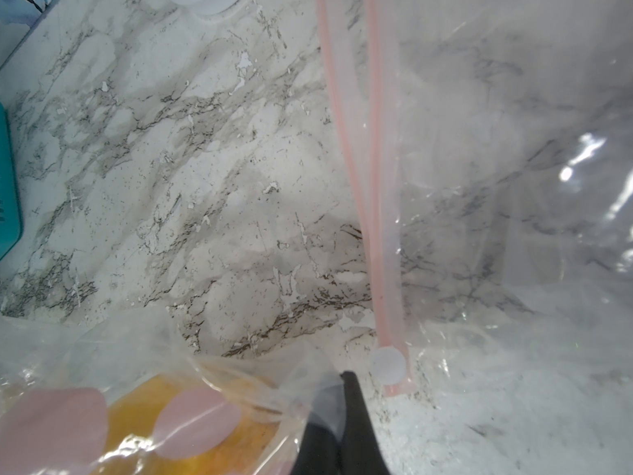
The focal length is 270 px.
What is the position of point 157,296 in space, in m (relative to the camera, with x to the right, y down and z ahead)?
(-0.129, 0.045, 0.232)

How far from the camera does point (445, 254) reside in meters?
0.14

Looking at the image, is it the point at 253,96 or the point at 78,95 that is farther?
the point at 78,95

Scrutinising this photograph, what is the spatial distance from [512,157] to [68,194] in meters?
0.40

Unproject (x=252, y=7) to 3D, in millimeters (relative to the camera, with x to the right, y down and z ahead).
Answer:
(-46, -156, 199)

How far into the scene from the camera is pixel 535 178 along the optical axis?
0.12 meters

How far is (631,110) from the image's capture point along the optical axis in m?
0.10

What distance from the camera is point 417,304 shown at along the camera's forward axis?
0.14 m

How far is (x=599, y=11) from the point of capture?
0.11m

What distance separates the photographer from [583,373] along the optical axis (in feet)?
0.36

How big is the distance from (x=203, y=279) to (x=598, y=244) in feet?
0.74

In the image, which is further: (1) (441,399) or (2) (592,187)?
(1) (441,399)

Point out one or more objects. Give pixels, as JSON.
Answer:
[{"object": "clear zip-top bag", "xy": [63, 418]}]

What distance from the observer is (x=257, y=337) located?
0.605 ft

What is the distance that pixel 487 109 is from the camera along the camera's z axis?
12.9 centimetres

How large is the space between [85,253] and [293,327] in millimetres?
244

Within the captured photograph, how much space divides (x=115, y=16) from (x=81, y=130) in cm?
11.1

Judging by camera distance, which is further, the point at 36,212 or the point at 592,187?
the point at 36,212
